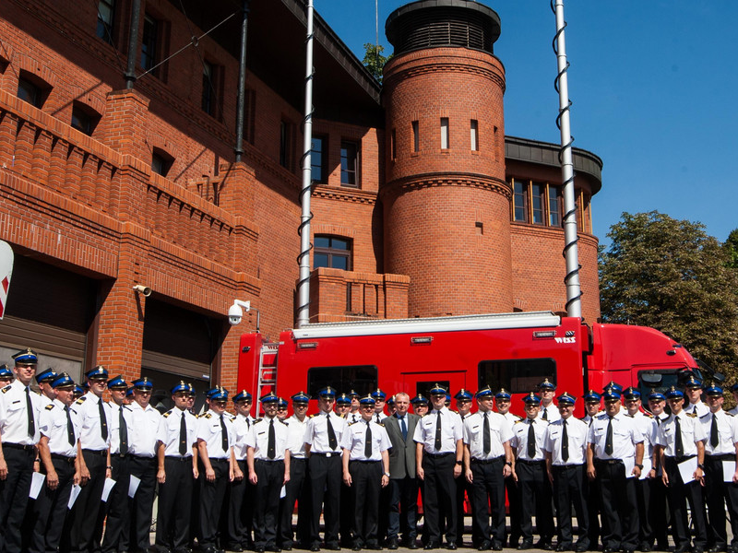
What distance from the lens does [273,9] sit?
2127 cm

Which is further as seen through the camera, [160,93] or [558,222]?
[558,222]

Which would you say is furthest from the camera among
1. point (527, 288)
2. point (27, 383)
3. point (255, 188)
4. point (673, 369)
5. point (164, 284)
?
point (527, 288)

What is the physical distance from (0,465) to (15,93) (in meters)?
8.82

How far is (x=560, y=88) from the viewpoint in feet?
70.9

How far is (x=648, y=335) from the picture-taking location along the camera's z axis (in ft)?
42.7

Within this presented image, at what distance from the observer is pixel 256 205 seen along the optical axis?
21.6 metres

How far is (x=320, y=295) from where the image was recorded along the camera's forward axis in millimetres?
22017

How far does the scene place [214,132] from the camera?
20401 mm

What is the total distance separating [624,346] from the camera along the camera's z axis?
13048 millimetres

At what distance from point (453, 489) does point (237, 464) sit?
8.72 feet

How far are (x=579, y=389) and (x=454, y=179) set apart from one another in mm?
12342

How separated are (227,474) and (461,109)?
1637cm

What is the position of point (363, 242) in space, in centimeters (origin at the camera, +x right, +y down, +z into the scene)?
(-17, -101, 2553)

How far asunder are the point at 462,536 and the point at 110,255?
24.2 ft

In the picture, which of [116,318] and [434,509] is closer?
[434,509]

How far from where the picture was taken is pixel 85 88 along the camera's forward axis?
16608 millimetres

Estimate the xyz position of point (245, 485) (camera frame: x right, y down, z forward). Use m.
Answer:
(-1.53, 2.61, 10.78)

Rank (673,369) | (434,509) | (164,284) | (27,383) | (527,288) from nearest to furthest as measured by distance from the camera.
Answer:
(27,383)
(434,509)
(673,369)
(164,284)
(527,288)

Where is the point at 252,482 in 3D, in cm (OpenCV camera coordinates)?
(-140, 249, 1041)

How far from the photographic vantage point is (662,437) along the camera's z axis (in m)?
9.86

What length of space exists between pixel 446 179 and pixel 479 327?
1142cm

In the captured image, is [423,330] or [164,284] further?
[164,284]
